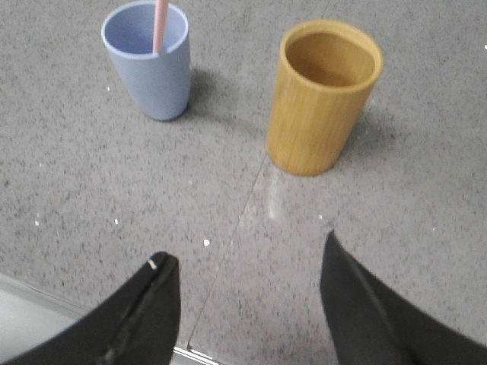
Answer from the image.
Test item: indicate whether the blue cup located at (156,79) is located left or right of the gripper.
It's left for the blue cup located at (156,79).
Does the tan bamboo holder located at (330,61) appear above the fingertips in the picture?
Yes.
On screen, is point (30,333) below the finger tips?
Yes.
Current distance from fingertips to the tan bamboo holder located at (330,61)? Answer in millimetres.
276mm away.
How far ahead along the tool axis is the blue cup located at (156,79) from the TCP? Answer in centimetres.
25.8cm along the approach axis.
